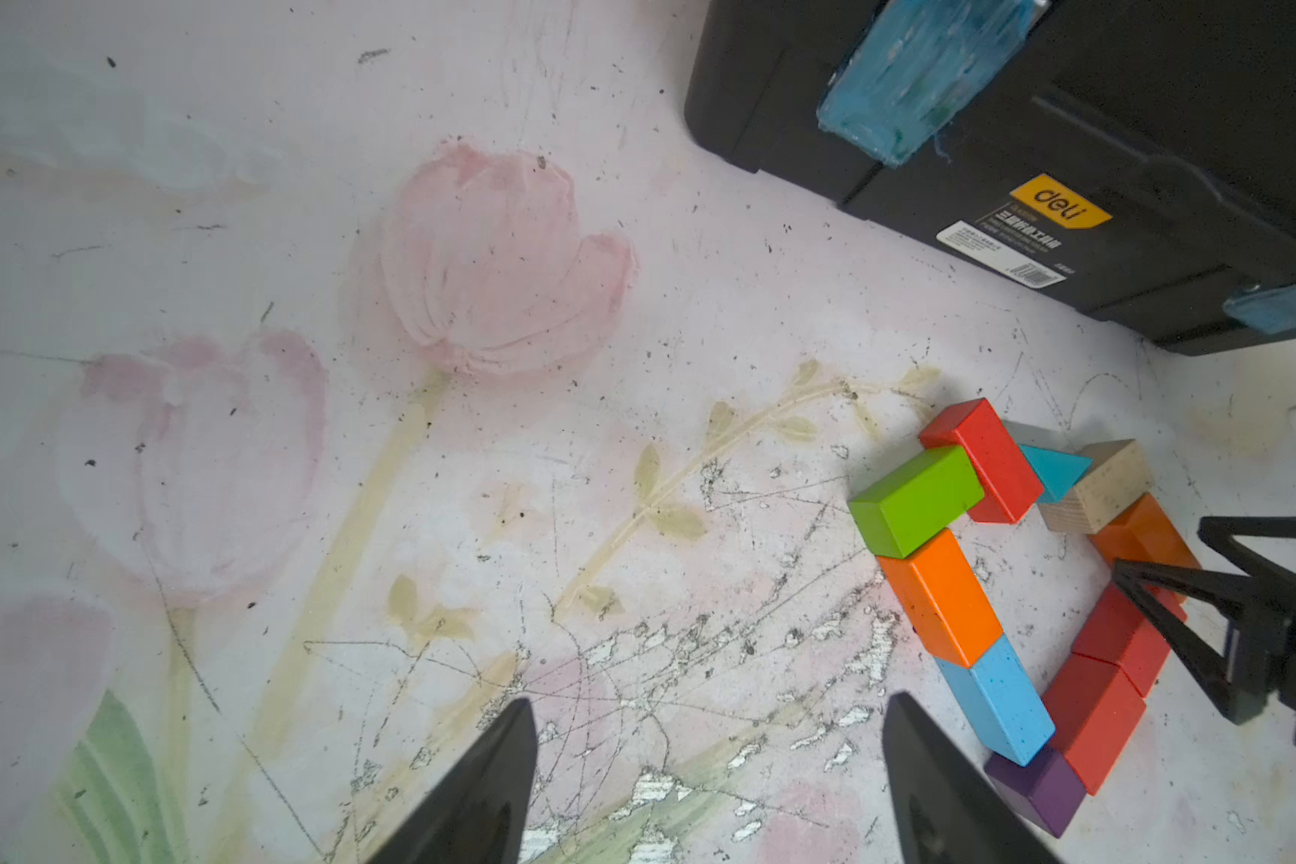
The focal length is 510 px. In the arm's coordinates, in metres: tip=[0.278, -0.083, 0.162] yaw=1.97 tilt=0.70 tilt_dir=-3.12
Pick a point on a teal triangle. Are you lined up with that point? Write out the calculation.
Teal triangle: pixel (1059, 467)
Going straight down, the gripper lands at: (617, 611)
Gap right in the picture ≈ 0.240 m
Gap up in the picture ≈ 0.066 m
Picture right, in the arm's axes = (cos(yaw), sin(yaw)) = (cos(1.97), sin(1.97)) = (-0.389, 0.921)
Picture up, in the arm's axes = (-sin(yaw), cos(yaw)) = (-0.921, -0.389)
Move = gap right × picture right + gap up × picture up = 0.240 × (-0.389, 0.921) + 0.066 × (-0.921, -0.389) = (-0.154, 0.195) m
Goal = tip + move = (0.278, -0.083) + (-0.154, 0.195) = (0.124, 0.112) m
Distance to move = √((-0.154)² + 0.195²) = 0.248 m
Lined up (within 0.02 m)? 0.248 ≥ 0.02, so no
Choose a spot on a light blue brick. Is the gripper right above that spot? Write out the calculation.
Light blue brick: pixel (994, 690)
Going straight down, the gripper lands at: (617, 611)
Gap right in the picture ≈ 0.187 m
Gap up in the picture ≈ -0.041 m
Picture right, in the arm's axes = (cos(yaw), sin(yaw)) = (cos(1.97), sin(1.97)) = (-0.389, 0.921)
Picture up, in the arm's axes = (-sin(yaw), cos(yaw)) = (-0.921, -0.389)
Move = gap right × picture right + gap up × picture up = 0.187 × (-0.389, 0.921) + (-0.041) × (-0.921, -0.389) = (-0.035, 0.188) m
Goal = tip + move = (0.278, -0.083) + (-0.035, 0.188) = (0.243, 0.105) m
Distance to move = √((-0.035)² + 0.188²) = 0.191 m
Lined up (within 0.02 m)? 0.191 ≥ 0.02, so no
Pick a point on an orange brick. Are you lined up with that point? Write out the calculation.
Orange brick: pixel (934, 580)
Going straight down, the gripper lands at: (617, 611)
Gap right in the picture ≈ 0.152 m
Gap up in the picture ≈ 0.011 m
Picture right, in the arm's axes = (cos(yaw), sin(yaw)) = (cos(1.97), sin(1.97)) = (-0.389, 0.921)
Picture up, in the arm's axes = (-sin(yaw), cos(yaw)) = (-0.921, -0.389)
Move = gap right × picture right + gap up × picture up = 0.152 × (-0.389, 0.921) + 0.011 × (-0.921, -0.389) = (-0.069, 0.136) m
Goal = tip + move = (0.278, -0.083) + (-0.069, 0.136) = (0.209, 0.053) m
Distance to move = √((-0.069)² + 0.136²) = 0.153 m
Lined up (within 0.02 m)? 0.153 ≥ 0.02, so no
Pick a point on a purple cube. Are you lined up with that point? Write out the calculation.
Purple cube: pixel (1039, 790)
Going straight down, the gripper lands at: (617, 611)
Gap right in the picture ≈ 0.210 m
Gap up in the picture ≈ -0.087 m
Picture right, in the arm's axes = (cos(yaw), sin(yaw)) = (cos(1.97), sin(1.97)) = (-0.389, 0.921)
Picture up, in the arm's axes = (-sin(yaw), cos(yaw)) = (-0.921, -0.389)
Move = gap right × picture right + gap up × picture up = 0.210 × (-0.389, 0.921) + (-0.087) × (-0.921, -0.389) = (-0.002, 0.227) m
Goal = tip + move = (0.278, -0.083) + (-0.002, 0.227) = (0.276, 0.144) m
Distance to move = √((-0.002)² + 0.227²) = 0.227 m
Lined up (within 0.02 m)? 0.227 ≥ 0.02, so no
